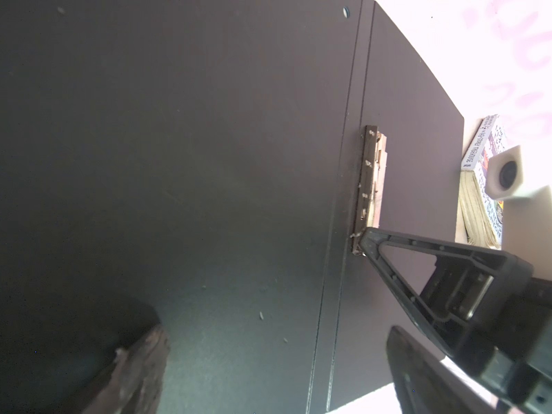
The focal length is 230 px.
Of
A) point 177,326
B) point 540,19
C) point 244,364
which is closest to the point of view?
point 177,326

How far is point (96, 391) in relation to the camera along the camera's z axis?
63 millimetres

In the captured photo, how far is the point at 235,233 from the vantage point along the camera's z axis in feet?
0.392

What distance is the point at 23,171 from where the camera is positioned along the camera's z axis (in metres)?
0.073

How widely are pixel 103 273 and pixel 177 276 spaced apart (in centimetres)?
2.7

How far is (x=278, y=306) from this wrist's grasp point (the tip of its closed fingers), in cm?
4.3

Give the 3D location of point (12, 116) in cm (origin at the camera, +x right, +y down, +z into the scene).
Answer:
(-8.3, -2.7, 7.2)

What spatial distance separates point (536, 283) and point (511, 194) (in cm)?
5.9

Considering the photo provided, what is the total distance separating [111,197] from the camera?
88 mm

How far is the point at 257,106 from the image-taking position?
0.417 ft

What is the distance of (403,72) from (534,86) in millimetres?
368

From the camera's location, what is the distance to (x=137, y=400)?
79 millimetres

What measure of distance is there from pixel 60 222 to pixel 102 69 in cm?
5.4

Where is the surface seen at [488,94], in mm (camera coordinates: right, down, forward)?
(399, -198, 437)

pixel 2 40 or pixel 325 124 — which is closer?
pixel 2 40

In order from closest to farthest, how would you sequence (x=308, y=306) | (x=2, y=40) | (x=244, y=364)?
(x=2, y=40) < (x=244, y=364) < (x=308, y=306)

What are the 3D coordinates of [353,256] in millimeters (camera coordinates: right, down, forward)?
(60, 36, 181)

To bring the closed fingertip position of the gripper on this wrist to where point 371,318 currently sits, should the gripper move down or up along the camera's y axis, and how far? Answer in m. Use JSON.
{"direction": "down", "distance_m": 0.038}

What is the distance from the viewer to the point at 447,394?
0.062m

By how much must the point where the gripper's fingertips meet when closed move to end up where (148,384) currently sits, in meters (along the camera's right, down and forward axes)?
(-0.043, 0.008, -0.013)

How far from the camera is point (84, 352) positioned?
0.082 meters

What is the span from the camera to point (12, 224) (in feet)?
0.236

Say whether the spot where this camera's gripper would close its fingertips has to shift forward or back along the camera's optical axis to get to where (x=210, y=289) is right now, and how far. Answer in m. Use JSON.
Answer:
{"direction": "forward", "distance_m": 0.017}

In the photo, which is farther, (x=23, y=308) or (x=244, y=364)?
(x=244, y=364)

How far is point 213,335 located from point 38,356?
0.203 ft

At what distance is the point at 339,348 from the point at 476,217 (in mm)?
322

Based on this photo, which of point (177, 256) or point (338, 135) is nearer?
point (177, 256)
